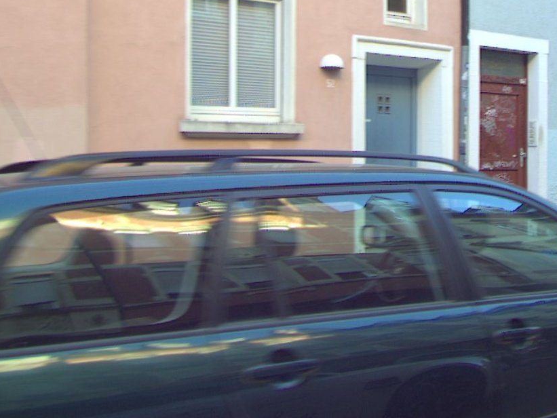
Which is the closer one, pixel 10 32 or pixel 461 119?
pixel 10 32

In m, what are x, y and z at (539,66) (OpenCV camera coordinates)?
(3.55, -1.86, 8.82)

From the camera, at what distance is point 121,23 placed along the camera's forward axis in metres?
5.98

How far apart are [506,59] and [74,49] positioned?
5975 mm

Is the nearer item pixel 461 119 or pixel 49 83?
pixel 49 83

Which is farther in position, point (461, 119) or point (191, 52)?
point (461, 119)

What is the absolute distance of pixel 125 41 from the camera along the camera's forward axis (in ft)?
19.7

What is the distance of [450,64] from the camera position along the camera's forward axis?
8.02m

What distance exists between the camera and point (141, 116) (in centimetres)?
613

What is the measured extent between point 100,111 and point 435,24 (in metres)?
4.15

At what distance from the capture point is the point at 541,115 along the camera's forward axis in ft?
29.3

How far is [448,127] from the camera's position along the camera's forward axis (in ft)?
26.5

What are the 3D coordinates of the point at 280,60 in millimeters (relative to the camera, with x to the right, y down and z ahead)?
(23, -1501, 6932)

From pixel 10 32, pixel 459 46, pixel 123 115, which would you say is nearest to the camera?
pixel 10 32

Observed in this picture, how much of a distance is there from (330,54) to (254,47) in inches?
32.1

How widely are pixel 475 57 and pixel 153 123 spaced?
4.58 m

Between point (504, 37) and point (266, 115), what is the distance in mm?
3744

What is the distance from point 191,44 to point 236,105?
0.75 m

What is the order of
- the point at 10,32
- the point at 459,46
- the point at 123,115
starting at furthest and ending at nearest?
the point at 459,46
the point at 123,115
the point at 10,32

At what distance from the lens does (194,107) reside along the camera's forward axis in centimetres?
660

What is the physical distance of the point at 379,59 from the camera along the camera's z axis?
7920mm

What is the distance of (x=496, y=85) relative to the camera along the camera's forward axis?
8.79 m

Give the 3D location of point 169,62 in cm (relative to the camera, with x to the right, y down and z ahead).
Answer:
(-102, -132, 621)
